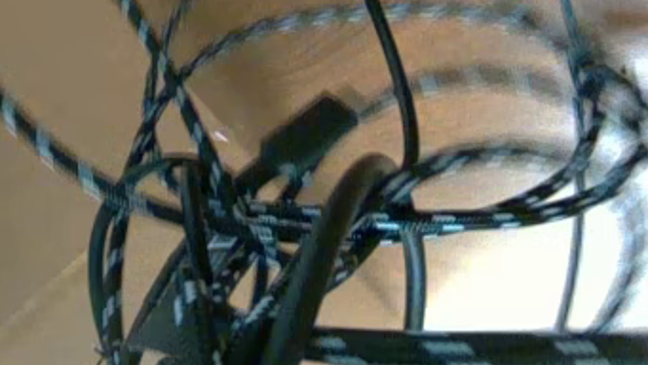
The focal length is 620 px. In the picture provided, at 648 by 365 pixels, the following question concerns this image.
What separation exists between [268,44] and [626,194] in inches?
12.34

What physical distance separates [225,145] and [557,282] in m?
0.51

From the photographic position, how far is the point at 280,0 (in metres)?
0.47

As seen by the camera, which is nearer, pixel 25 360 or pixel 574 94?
pixel 574 94

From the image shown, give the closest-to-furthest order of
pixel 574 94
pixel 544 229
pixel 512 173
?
pixel 574 94 < pixel 512 173 < pixel 544 229

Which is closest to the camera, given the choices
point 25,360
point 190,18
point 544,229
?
point 544,229

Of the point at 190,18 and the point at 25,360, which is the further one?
the point at 25,360

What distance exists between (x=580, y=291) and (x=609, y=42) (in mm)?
252

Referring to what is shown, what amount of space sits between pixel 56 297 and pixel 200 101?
0.34 metres

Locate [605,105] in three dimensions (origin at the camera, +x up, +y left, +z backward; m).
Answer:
(0.037, -0.132, -0.318)

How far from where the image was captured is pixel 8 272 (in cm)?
76.3

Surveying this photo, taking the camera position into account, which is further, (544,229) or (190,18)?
(190,18)

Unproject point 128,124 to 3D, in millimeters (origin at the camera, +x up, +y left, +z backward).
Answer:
(80, 273, -827)

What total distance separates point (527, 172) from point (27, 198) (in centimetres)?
63.6

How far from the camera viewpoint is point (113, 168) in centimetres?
81.9

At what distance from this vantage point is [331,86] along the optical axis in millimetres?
522

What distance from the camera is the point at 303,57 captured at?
52.4 centimetres

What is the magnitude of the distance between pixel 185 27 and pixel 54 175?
290 millimetres

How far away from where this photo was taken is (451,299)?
73.1 centimetres

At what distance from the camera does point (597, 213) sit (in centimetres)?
39.8

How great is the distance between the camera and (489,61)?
35.8cm

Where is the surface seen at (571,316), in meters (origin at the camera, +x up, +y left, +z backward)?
(-0.107, -0.195, -0.538)

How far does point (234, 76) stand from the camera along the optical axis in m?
0.69
